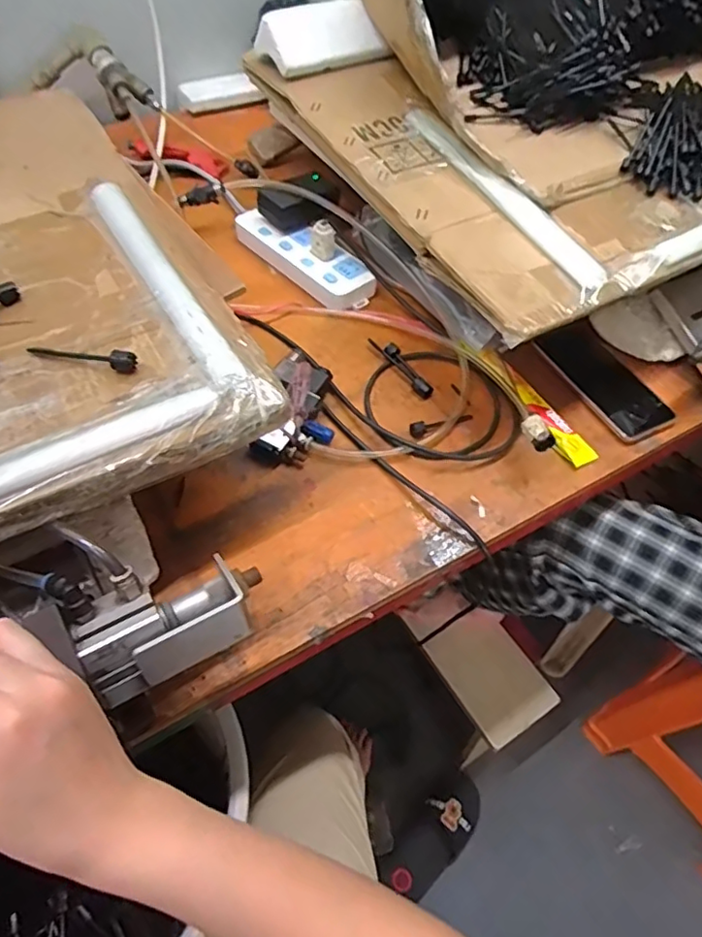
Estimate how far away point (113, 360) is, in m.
0.433
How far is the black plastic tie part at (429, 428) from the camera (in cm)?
60.2
